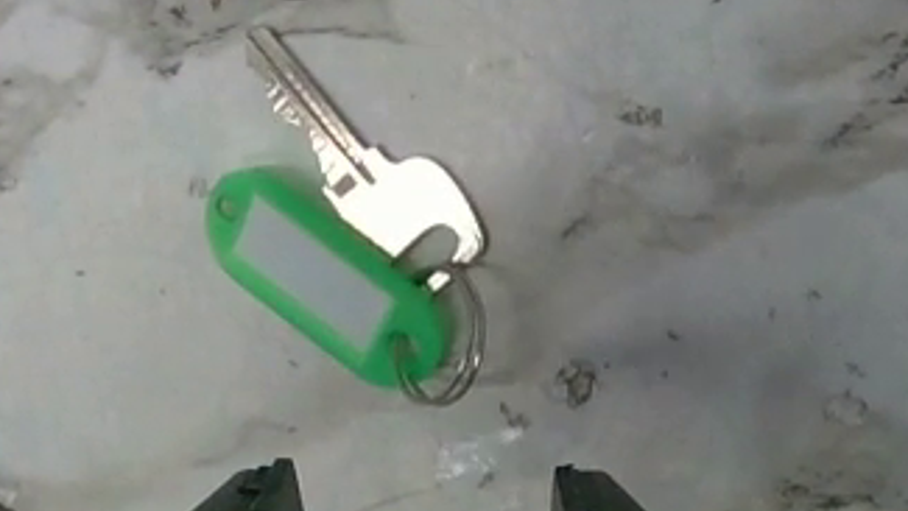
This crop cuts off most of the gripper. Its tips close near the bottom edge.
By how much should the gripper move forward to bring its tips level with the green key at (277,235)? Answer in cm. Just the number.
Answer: 5.4
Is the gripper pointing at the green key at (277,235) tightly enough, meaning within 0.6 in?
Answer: No.
